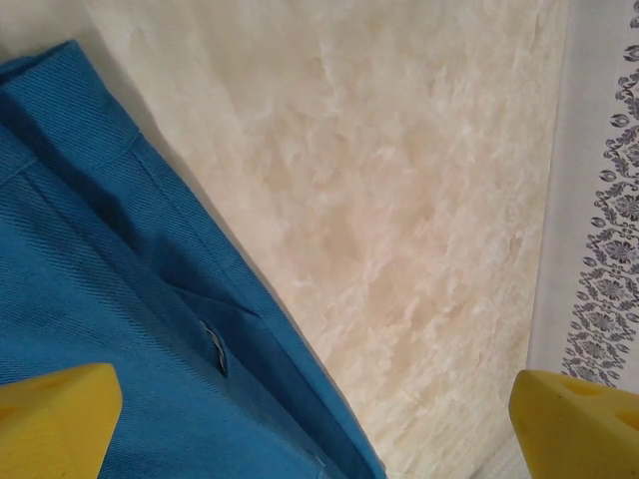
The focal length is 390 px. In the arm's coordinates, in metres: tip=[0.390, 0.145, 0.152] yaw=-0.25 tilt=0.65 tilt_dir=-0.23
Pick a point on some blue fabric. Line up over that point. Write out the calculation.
Blue fabric: at (121, 274)
Spot straight below the gripper: (155, 221)
Gap right in the image ≈ -0.022 m
Gap up in the image ≈ -0.012 m
Image right, in the arm's axes = (cos(yaw), sin(yaw)) = (cos(-0.25), sin(-0.25)) = (0.969, -0.247)
Image up, in the arm's axes = (-sin(yaw), cos(yaw)) = (0.247, 0.969)
Move = gap right · image right + gap up · image up = -0.022 · (0.969, -0.247) + (-0.012) · (0.247, 0.969) = (-0.024, -0.006) m
New position = tip + move = (0.390, 0.145) + (-0.024, -0.006) = (0.366, 0.139) m
Distance to move = √((-0.024)² + (-0.006)²) = 0.025 m
Already lined up (within 0.02 m)? 0.025 ≥ 0.02, so no
